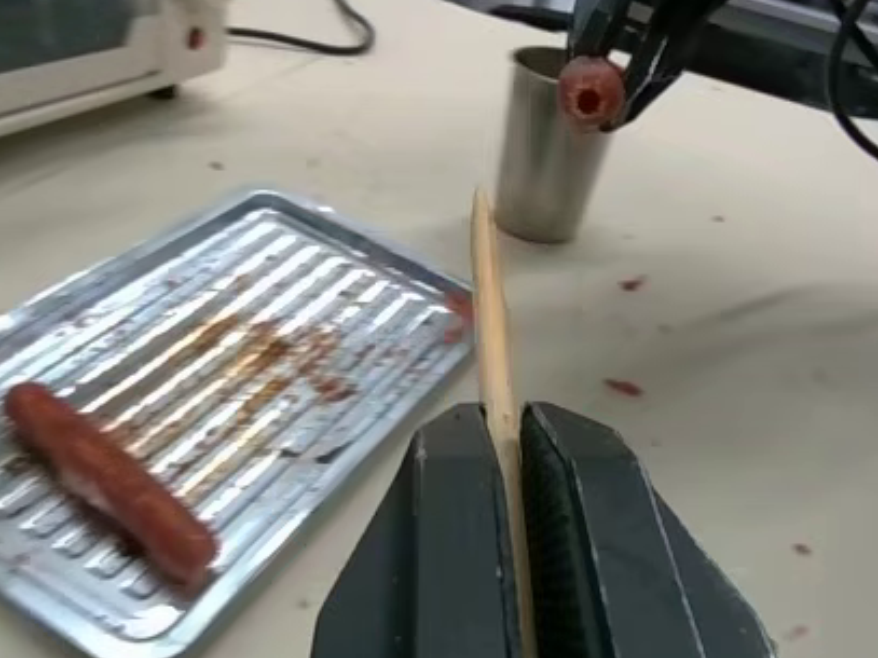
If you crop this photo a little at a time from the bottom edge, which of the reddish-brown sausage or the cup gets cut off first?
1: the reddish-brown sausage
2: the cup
1
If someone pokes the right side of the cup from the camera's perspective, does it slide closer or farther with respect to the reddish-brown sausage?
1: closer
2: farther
1
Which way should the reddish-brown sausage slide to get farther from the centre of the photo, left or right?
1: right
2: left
2
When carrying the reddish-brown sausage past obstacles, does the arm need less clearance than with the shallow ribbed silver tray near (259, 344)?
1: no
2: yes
2
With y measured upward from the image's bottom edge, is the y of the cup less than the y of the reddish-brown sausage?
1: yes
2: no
2
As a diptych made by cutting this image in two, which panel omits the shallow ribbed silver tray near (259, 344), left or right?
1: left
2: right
2
